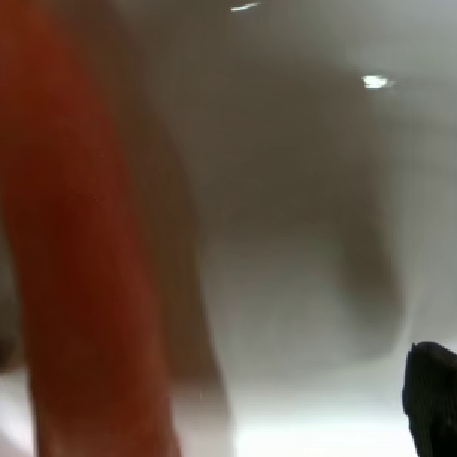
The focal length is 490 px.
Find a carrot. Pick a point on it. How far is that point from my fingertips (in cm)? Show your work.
Where the fingertips would meet: pixel (196, 361), depth ≈ 9.5 cm
Carrot: pixel (45, 127), depth ≈ 6.7 cm
Ahead = object depth - fingertip depth = 6.7 - 9.5 = -2.8 cm
Right of the fingertips ≈ -2.0 cm
Down from the fingertips ≈ -4.2 cm
Total distance = sqrt(ahead^2 + right^2 + down^2) = sqrt((-2.8)^2 + (-2.0)^2 + (-4.2)^2) = 5.4 cm
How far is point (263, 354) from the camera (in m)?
0.105
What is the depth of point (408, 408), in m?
0.096
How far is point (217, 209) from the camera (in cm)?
8.6
